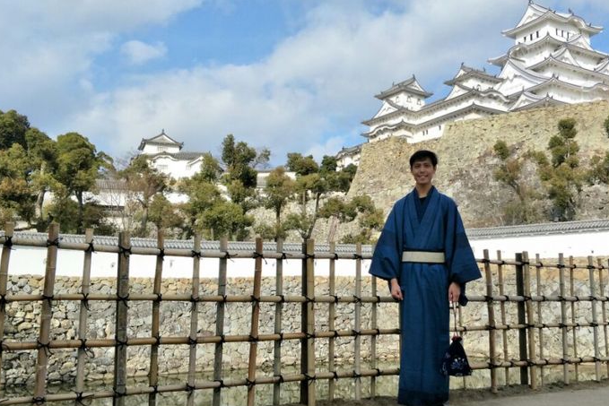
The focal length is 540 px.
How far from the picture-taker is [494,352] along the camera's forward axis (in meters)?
4.15

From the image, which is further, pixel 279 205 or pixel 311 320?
pixel 279 205

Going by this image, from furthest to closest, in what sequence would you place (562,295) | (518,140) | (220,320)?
(518,140)
(562,295)
(220,320)

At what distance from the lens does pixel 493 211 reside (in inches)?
812

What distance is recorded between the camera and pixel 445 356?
10.2 ft

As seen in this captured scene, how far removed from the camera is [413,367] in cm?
313

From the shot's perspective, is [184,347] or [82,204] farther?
[82,204]

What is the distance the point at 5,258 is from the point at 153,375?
0.97 meters

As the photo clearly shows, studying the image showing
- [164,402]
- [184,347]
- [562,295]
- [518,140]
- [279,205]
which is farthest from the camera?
[518,140]

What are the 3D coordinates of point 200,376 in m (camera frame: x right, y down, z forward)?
(-1.79, 3.00, 9.34)

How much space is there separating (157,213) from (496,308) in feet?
37.5

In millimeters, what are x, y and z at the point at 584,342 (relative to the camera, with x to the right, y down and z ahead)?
(5229, 2615, 10016)

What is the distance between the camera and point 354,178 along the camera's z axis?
26529 millimetres

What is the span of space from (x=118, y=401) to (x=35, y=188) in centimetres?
1406

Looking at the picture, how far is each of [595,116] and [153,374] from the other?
67.8 feet

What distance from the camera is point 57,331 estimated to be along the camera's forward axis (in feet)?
30.2

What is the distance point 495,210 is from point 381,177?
5983mm

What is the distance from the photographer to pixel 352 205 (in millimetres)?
18120

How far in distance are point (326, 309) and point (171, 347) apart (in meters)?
3.34

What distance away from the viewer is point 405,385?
313 centimetres

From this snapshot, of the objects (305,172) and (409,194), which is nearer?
(409,194)

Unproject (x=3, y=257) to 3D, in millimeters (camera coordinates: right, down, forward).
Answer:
(-1474, 268, 2667)

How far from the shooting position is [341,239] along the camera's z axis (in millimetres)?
20172
